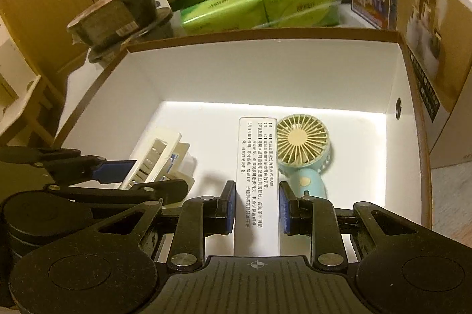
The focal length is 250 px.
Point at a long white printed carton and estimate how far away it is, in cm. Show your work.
Location: (257, 174)
Edge pixels: (237, 186), (277, 186)
Size in the image = 277 - 237 = 40 px
Physical size ~ 2.2 cm
Depth = focal length * physical size / size in the image = 250 * 2.2 / 40 = 13.8 cm
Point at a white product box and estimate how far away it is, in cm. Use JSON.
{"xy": [459, 46], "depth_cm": 12.4}
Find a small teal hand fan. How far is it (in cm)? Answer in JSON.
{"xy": [304, 150], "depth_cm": 23.8}
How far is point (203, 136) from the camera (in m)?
0.324
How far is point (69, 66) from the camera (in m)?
1.478
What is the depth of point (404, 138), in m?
0.181
